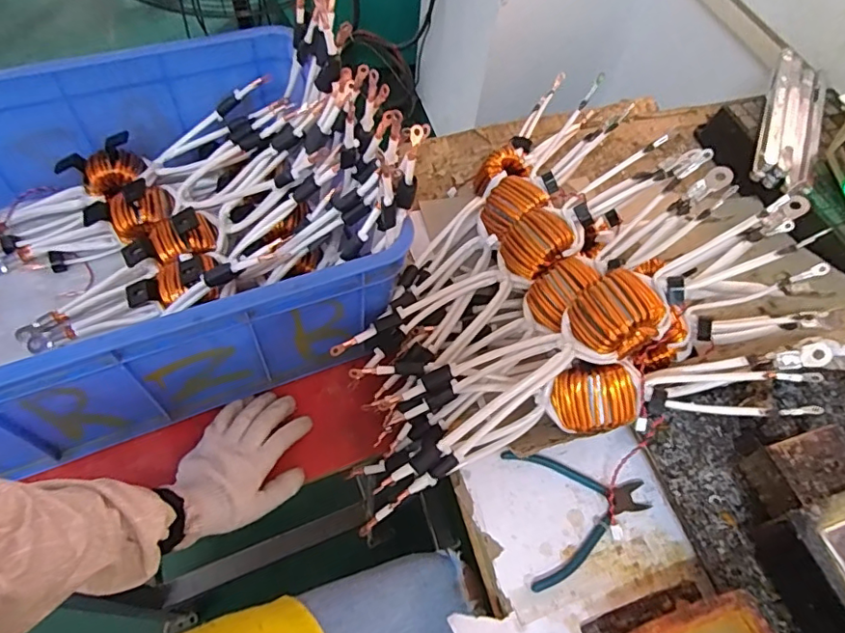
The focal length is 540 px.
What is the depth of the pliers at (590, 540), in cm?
52.4
